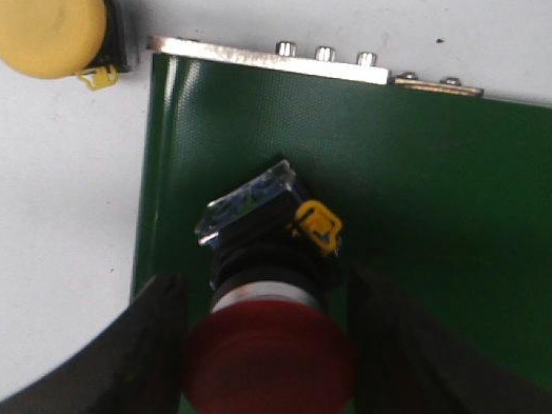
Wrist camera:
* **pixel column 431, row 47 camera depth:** 239 millimeters
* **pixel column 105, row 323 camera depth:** 262 millimeters
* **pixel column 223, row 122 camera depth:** 172 millimeters
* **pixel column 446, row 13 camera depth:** 236 millimeters
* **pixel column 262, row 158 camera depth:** 176 millimeters
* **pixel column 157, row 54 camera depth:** 169 millimeters
